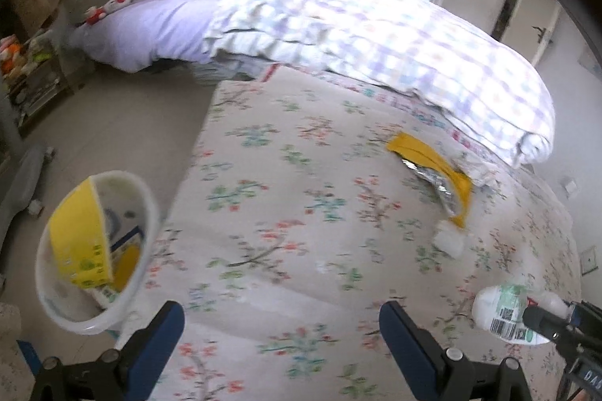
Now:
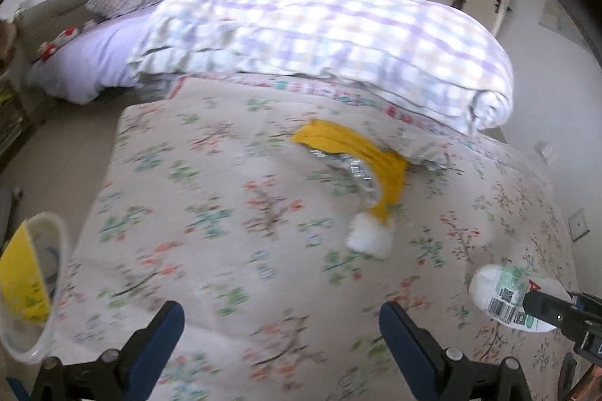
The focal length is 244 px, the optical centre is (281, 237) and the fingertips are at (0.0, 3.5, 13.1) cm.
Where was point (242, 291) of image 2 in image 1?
[359, 271]
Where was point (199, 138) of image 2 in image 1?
[305, 127]
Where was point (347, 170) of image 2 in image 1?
[432, 183]
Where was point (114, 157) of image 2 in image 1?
[204, 127]
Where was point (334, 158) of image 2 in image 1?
[422, 170]
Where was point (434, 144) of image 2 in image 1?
[489, 171]
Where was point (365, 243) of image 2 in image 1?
[446, 245]
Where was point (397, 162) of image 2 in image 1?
[465, 183]
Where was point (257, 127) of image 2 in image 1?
[357, 129]
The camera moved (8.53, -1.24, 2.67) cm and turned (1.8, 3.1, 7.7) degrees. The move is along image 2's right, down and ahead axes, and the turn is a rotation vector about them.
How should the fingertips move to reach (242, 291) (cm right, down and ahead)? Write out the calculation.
In image 1: (359, 271)
Lens distortion: small
With the camera's turn undone = (359, 271) rotated by (-1.8, -3.1, -7.7) degrees = (349, 268)
Parallax in x = 349 - 242 = 107 px
Pixels from centre = 349 - 281 = 68 px
Depth = (focal length × move right - pixels from centre × move ahead) / parallax = (244 × 8.53 - 68 × 2.67) / 107 = (2081.32 - 181.56) / 107 = 1899.76 / 107 = 17.8 cm
Right of the camera = (x - centre x) × depth / focal length = (242 - 281) × 17.8 / 244 = -2.8 cm
Down from the camera = (y - centre y) × depth / focal length = (291 - 237) × 17.8 / 244 = 3.9 cm
Offset = (right, down, depth) - fingertips = (-2.8, 3.9, 17.8) - (0.0, 3.5, 13.1) = (-2.8, 0.4, 4.7) cm
Between the fingers? no
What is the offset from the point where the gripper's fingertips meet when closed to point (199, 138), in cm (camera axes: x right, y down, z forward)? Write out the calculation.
In image 1: (305, 127)
Lens distortion: too large to triangulate
Estimated depth ≈ 23.8 cm
Right of the camera ≈ -8.9 cm
Down from the camera ≈ -10.8 cm
Offset = (right, down, depth) - fingertips = (-8.9, -10.8, 23.8) - (0.0, 3.5, 13.1) = (-8.9, -14.3, 10.7) cm
Between the fingers? no
